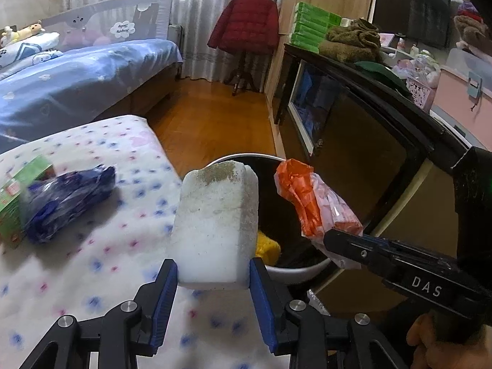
> Farther one, the blue wrapper or the dirty white sponge block at pixel <214, 233>?
The blue wrapper
> For a two-finger grasp, how wide is the dirty white sponge block at pixel <214, 233>? Round it.
5 cm
